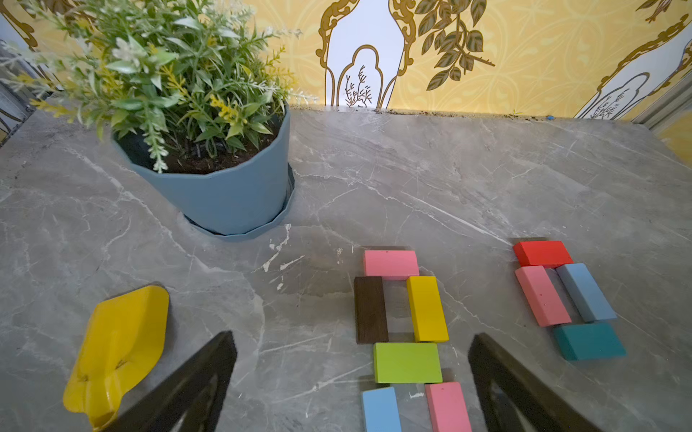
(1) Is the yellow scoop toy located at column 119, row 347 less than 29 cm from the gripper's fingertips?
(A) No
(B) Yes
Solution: (B) Yes
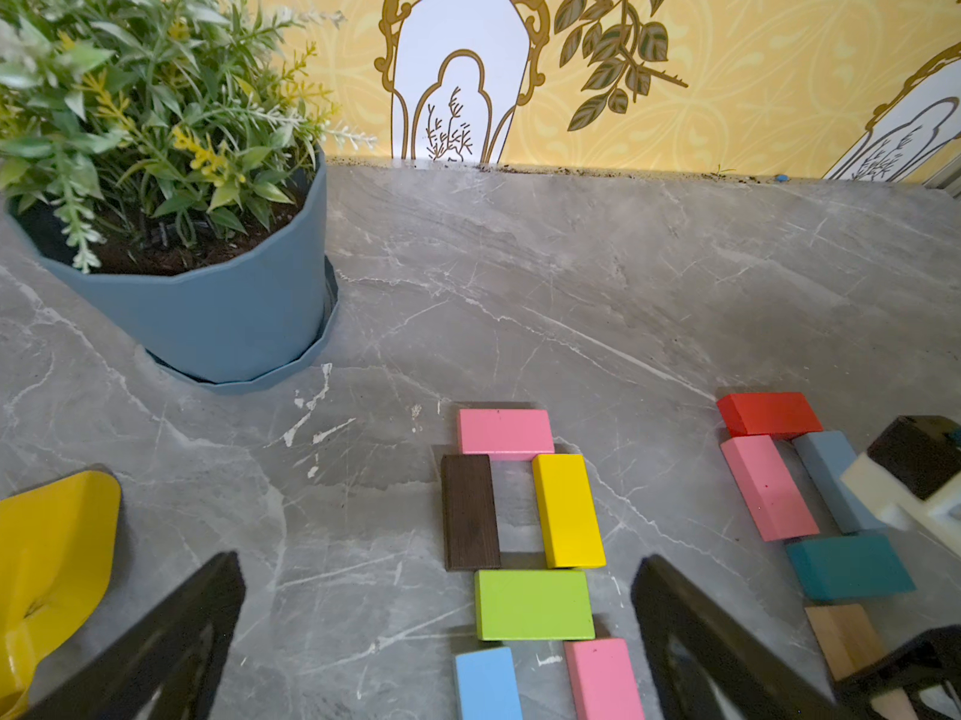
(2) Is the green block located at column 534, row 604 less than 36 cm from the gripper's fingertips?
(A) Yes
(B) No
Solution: (A) Yes
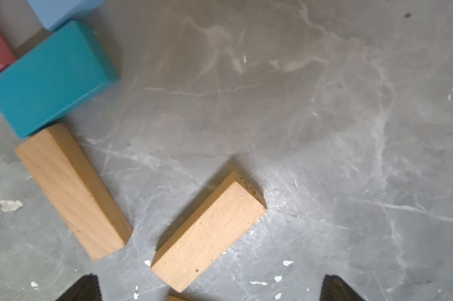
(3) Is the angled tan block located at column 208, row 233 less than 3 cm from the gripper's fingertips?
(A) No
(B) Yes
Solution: (A) No
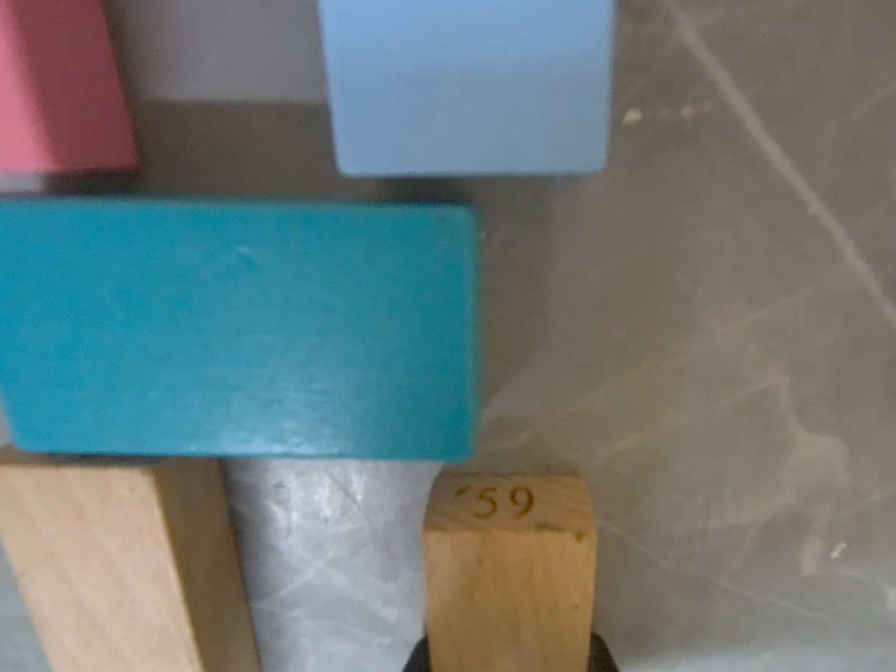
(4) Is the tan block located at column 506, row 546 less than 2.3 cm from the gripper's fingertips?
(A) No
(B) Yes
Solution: (A) No
